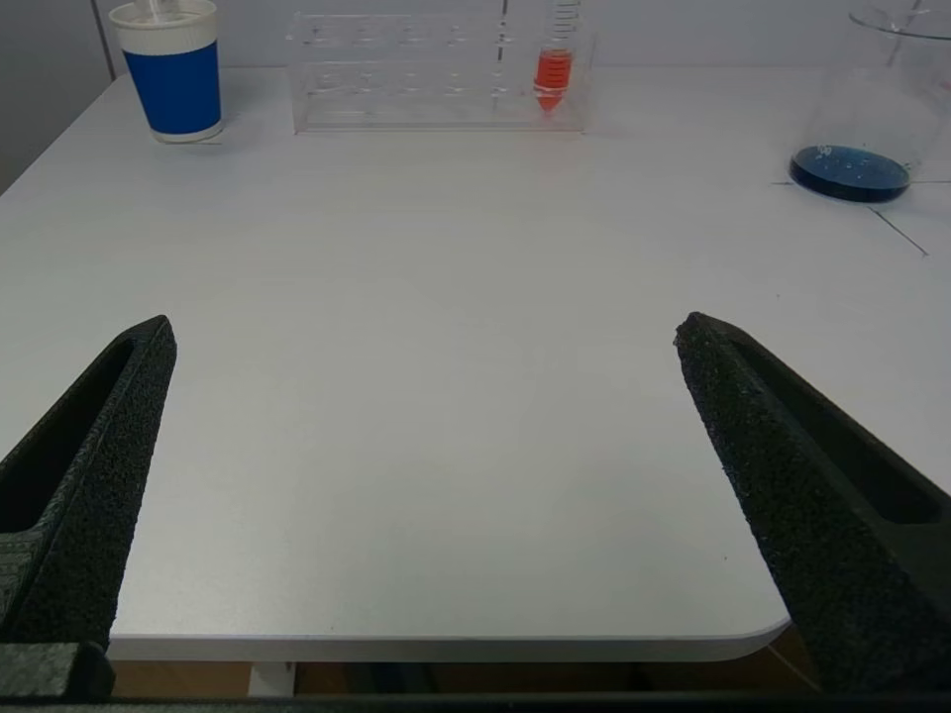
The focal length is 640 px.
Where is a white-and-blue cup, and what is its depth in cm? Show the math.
Position in the image: (169, 41)
Edge pixels: (131, 73), (217, 69)
Apparent size = sqrt((217 - 131)**2 + (73 - 69)**2) = 86 px
Actual size ~ 6.4 cm
Depth = focal length * actual size / apparent size = 640 * 6.4 / 86 = 47.6 cm
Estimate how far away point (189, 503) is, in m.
0.250
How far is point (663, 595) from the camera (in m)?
0.218
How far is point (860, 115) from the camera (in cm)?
40.4
